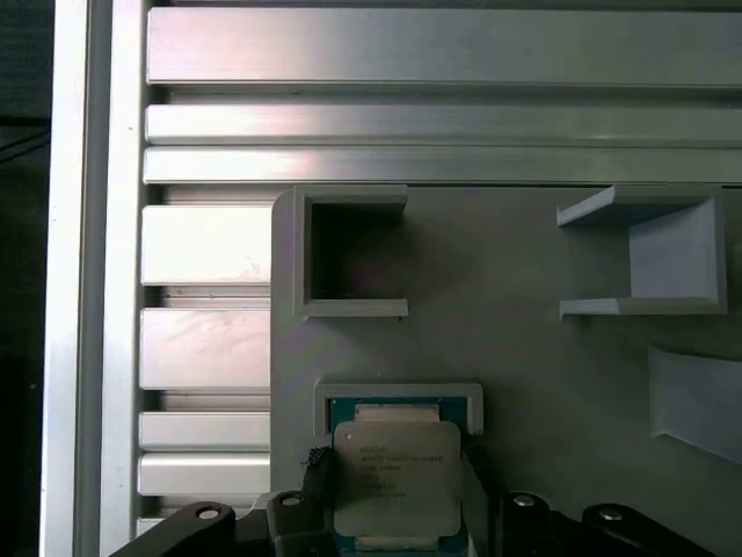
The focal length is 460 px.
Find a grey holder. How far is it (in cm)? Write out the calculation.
Pixel: (674, 223)
Endpoints: (641, 185), (643, 313)
Span in pixels = √((643 − 641)² + (313 − 185)²) = 128 px
Real span ≈ 3.8 cm
Distance = focal length × real span ÷ span in pixels = 460 × 3.8 ÷ 128 = 13.7 cm
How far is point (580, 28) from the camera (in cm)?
18.3
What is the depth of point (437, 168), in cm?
18.0
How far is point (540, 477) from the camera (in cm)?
16.8
